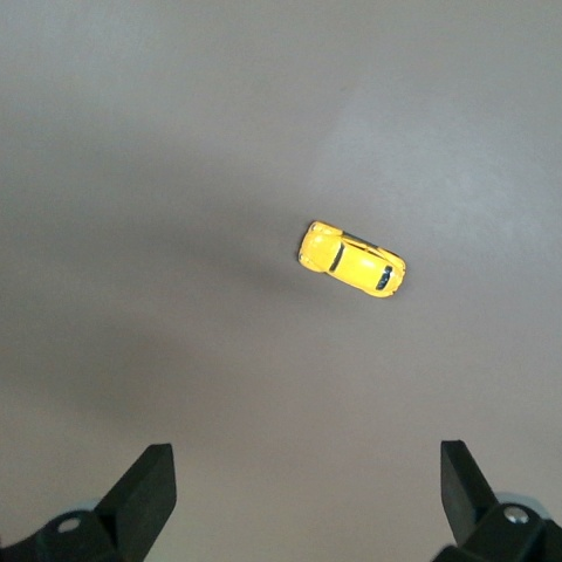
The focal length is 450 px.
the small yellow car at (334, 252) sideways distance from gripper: 0.9 cm right
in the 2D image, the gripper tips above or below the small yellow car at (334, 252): below
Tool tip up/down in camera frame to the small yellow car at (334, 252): up
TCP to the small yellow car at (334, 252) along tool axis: 26.7 cm
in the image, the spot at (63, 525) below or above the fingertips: below
